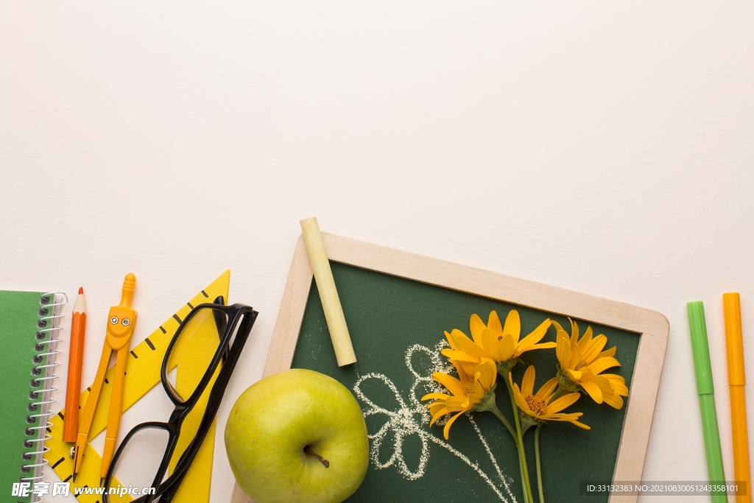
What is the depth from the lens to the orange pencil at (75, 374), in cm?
57.3
